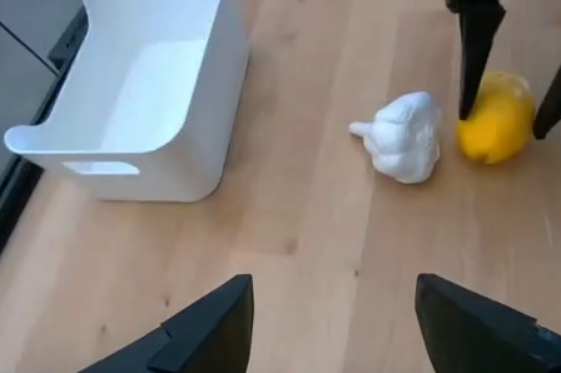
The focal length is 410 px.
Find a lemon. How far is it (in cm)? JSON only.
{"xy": [494, 130], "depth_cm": 25.9}
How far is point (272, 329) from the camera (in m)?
0.273
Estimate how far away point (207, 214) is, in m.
0.320
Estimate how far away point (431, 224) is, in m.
0.281
